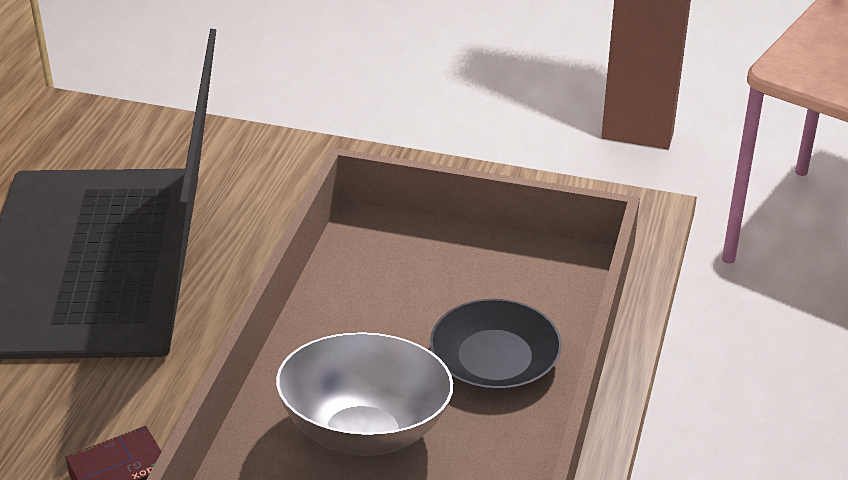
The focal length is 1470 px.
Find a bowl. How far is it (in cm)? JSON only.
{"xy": [364, 392], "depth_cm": 163.0}
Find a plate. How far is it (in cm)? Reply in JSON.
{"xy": [496, 343], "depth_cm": 170.6}
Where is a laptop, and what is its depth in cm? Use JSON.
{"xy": [97, 255], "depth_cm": 182.2}
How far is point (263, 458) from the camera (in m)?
1.570
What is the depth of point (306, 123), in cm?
350.1
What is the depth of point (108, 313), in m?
1.738
